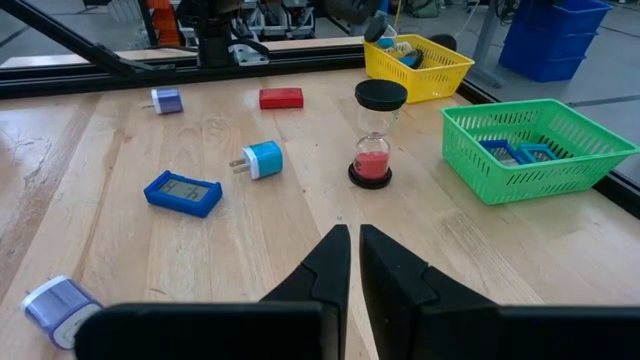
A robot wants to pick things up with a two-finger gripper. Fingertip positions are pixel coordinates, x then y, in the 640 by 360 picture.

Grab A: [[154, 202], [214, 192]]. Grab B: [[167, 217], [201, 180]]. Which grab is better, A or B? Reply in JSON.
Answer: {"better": "B", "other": "too_narrow"}

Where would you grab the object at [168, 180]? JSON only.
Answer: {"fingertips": [[165, 220], [203, 177]]}

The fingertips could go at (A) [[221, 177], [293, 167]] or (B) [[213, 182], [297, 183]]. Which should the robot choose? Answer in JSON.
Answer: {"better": "A", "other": "slips"}

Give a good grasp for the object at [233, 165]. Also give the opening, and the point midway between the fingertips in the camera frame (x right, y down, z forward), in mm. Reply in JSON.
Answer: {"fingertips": [[218, 167], [297, 166]], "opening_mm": 84, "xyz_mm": [-67, -16, 344]}

